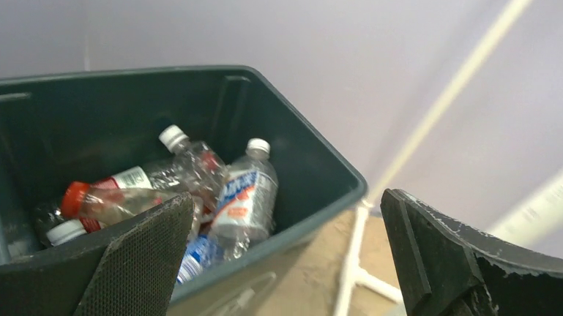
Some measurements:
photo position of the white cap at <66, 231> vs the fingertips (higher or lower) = lower
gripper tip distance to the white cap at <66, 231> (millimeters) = 328
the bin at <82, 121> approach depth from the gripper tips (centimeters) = 15
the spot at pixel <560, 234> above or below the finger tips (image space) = below
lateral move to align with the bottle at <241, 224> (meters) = left by 0.07
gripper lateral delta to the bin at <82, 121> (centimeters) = left by 23
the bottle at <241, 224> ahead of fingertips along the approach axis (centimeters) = 9
